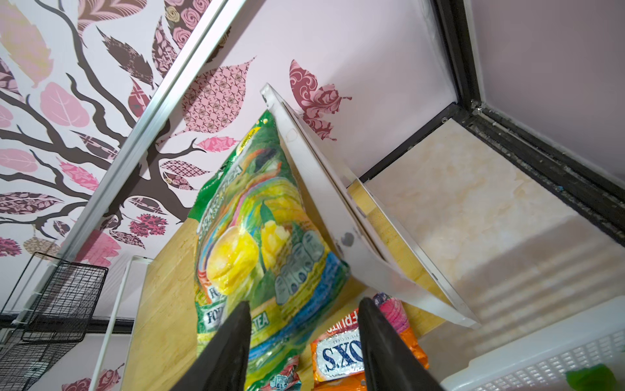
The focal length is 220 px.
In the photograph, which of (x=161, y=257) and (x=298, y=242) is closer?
(x=298, y=242)

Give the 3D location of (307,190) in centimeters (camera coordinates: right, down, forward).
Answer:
(0.2, 0.2, 11.6)

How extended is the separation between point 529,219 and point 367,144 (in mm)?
308

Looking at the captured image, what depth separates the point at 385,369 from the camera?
68 millimetres

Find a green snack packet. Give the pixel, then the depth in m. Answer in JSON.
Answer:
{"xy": [267, 230], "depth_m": 0.103}

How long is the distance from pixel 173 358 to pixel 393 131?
0.527 m

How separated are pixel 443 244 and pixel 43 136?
68.2 cm

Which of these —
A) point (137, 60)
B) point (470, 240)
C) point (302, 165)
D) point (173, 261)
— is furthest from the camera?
point (470, 240)

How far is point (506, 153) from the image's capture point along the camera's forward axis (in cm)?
38.3

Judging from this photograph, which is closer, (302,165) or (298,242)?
(298,242)

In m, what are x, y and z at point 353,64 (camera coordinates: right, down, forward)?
(0.093, -0.212, 0.409)

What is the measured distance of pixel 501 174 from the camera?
36.1 centimetres

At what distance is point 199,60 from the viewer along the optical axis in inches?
12.11

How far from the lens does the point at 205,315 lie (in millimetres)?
145

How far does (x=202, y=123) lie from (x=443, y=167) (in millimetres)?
469

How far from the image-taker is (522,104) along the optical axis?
0.377 m

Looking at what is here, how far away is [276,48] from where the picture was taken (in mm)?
361

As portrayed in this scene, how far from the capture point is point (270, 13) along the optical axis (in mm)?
328
